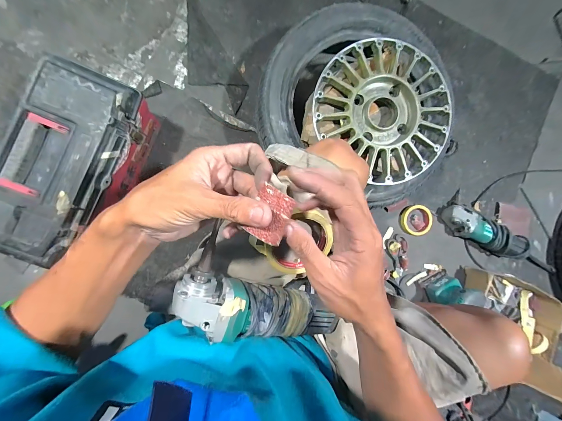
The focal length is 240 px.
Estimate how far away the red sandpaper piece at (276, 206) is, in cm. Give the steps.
Edge pixels: (280, 190), (257, 238)
Real size: about 4.4 cm
Apparent size = sqrt((280 - 257)^2 + (238 - 190)^2) = 53 px
Depth = focal length * real size / apparent size = 240 * 4.4 / 53 = 19.9 cm
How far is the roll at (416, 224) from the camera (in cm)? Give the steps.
Edge pixels: (398, 220), (433, 220)
Real size: about 11.0 cm
Apparent size = 433 - 398 = 35 px
Depth = focal length * real size / apparent size = 240 * 11.0 / 35 = 75.4 cm
